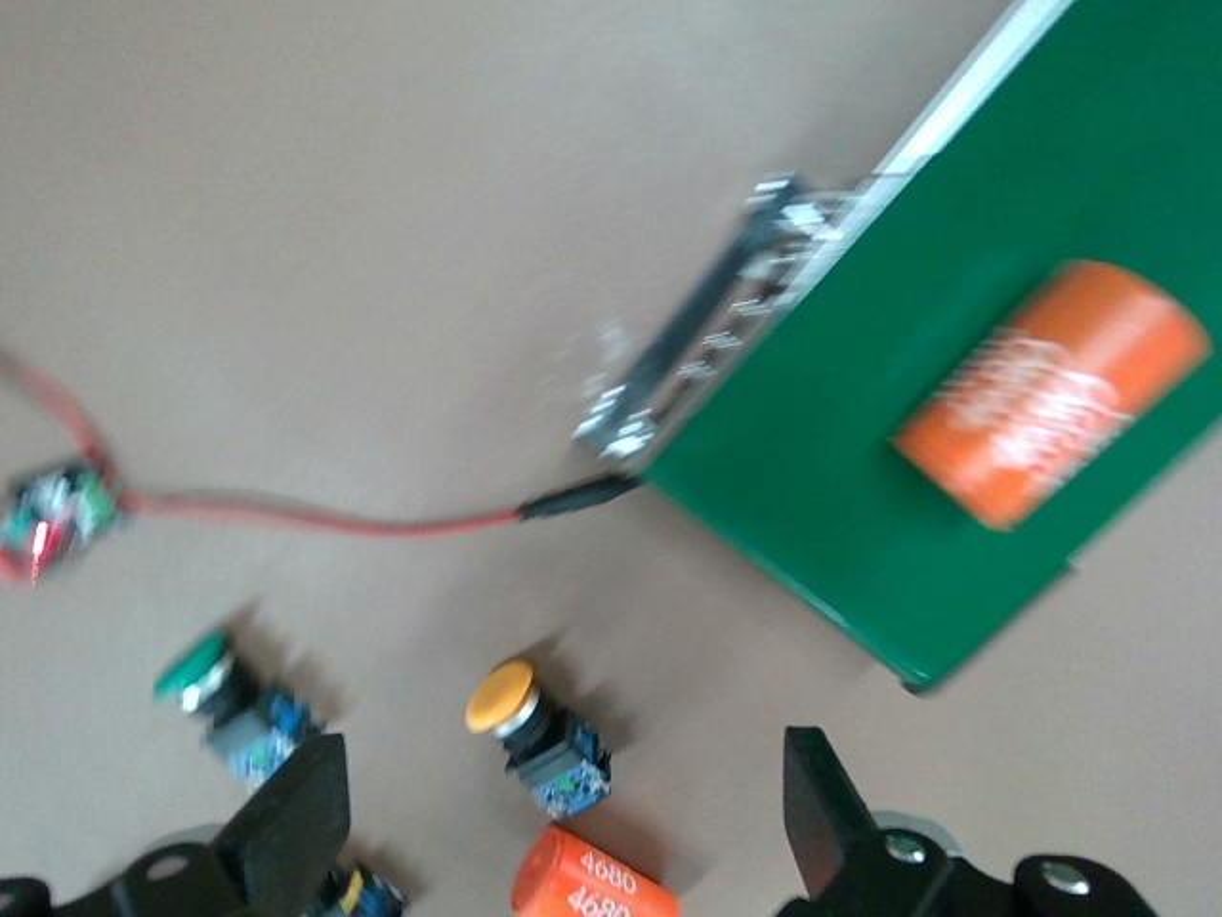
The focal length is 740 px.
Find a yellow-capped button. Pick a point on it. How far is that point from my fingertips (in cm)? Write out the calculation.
Where the fingertips would meet: pixel (570, 746), depth ≈ 16.4 cm
Yellow-capped button: pixel (539, 726), depth ≈ 35.9 cm
Ahead = object depth − fingertip depth = 35.9 − 16.4 = 19.5 cm
Right of the fingertips ≈ -2.7 cm
Down from the fingertips ≈ 6.4 cm
Distance = √(ahead² + right² + down²) = √(19.5² + (-2.7)² + 6.4²) = 20.7 cm
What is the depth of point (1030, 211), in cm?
23.9
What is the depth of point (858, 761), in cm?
39.0
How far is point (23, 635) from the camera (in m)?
0.375
